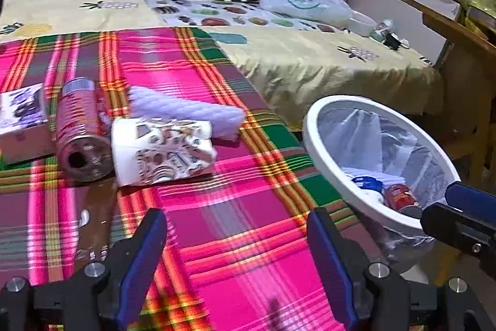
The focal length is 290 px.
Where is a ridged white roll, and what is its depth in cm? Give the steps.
Pixel: (188, 110)
Endpoints: (130, 101), (240, 125)
Apparent span = sqrt((240 - 130)**2 + (125 - 101)**2) = 113 px
Actual span ~ 10.6 cm
Depth = focal length * actual span / apparent span = 290 * 10.6 / 113 = 27.2 cm
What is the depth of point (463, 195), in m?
0.15
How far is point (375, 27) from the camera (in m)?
1.15
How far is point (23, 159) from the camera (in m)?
0.20
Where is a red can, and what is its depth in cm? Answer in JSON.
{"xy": [81, 137], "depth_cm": 18.2}
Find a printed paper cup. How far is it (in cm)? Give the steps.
Pixel: (159, 151)
Endpoints: (112, 153), (215, 150)
Apparent span = sqrt((215 - 112)**2 + (153 - 150)**2) = 103 px
Actual span ~ 7.9 cm
Depth = focal length * actual span / apparent span = 290 * 7.9 / 103 = 22.2 cm
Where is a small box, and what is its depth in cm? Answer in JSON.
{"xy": [22, 120], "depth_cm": 19.1}
